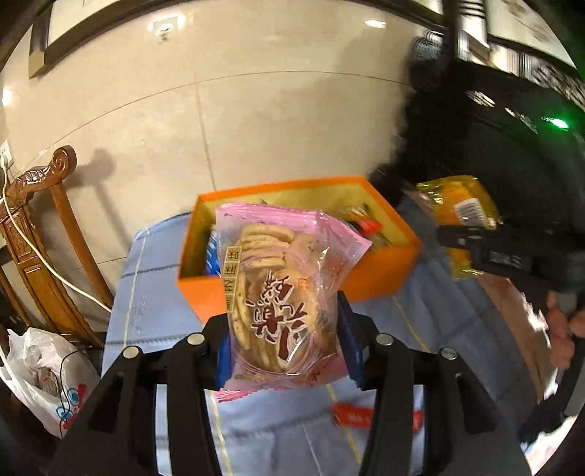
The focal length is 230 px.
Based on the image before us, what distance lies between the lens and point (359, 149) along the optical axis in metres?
0.521

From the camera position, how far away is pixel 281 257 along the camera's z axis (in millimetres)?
108

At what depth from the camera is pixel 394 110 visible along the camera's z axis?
462 millimetres

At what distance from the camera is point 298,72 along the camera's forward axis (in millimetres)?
370

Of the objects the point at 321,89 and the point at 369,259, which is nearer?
the point at 369,259

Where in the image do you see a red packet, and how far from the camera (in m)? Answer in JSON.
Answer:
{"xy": [355, 416], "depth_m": 0.218}

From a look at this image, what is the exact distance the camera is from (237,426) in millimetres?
217

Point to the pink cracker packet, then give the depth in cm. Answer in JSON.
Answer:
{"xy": [282, 293], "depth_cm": 9.8}

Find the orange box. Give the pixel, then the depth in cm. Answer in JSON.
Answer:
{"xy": [380, 273], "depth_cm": 30.8}

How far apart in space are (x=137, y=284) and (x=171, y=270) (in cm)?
8.6

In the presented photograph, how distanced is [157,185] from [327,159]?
417 mm

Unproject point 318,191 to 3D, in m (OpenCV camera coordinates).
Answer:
(0.058, -0.107, 0.445)

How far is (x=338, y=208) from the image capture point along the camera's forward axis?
0.467 m

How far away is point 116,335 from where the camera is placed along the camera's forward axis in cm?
29.4

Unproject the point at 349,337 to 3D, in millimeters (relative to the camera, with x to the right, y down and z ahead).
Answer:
(24, 37, 83)

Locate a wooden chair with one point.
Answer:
(27, 267)

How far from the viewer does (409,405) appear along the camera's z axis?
0.043m

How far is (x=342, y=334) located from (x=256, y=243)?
6.0cm

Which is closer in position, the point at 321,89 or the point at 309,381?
the point at 309,381

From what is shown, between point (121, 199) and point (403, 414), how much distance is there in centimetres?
62.3

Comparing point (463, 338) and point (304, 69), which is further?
point (304, 69)
